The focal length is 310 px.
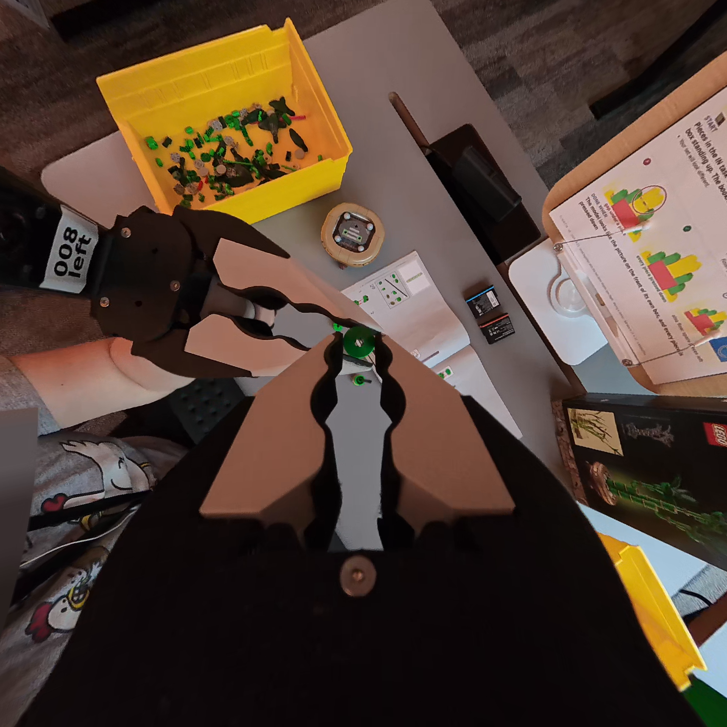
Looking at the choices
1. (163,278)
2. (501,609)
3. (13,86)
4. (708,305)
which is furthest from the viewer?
(13,86)

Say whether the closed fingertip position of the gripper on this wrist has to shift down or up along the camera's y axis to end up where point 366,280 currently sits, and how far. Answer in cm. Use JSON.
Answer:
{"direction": "up", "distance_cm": 13.4}

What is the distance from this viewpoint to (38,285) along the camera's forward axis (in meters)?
0.137

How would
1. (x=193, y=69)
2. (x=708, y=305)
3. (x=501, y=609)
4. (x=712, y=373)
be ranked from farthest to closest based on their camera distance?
(x=193, y=69) → (x=712, y=373) → (x=708, y=305) → (x=501, y=609)

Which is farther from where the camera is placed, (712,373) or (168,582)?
(712,373)

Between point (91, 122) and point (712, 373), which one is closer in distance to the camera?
point (712, 373)

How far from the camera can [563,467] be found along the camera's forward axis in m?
0.558

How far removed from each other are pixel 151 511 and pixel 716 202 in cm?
51.5

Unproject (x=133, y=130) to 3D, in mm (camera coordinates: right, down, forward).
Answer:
(-352, -358, 468)

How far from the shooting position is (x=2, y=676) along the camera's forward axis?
0.268 meters

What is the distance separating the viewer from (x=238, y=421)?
0.086 metres

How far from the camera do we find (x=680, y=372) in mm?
400

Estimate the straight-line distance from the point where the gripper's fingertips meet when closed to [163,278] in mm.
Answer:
113

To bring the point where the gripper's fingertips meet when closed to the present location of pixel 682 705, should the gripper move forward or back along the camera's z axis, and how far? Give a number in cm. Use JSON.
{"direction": "back", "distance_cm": 11.2}

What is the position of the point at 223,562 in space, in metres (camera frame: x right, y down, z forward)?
(-0.025, 0.036, 0.055)

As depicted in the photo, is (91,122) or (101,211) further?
(91,122)

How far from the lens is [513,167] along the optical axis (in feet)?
1.897

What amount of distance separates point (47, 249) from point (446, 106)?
2.221 ft

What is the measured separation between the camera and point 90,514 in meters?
0.359

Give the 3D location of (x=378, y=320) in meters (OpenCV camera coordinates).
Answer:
(0.027, -0.075, 0.534)

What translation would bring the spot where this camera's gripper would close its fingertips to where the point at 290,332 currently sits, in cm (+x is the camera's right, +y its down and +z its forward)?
(-12.1, -3.9, 36.4)

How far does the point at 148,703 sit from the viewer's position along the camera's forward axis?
38 millimetres

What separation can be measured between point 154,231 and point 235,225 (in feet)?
0.146

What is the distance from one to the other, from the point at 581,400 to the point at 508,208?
347 millimetres

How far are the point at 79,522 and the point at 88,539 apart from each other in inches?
1.16

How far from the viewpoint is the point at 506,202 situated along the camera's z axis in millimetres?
515

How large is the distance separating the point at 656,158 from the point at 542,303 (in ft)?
0.861
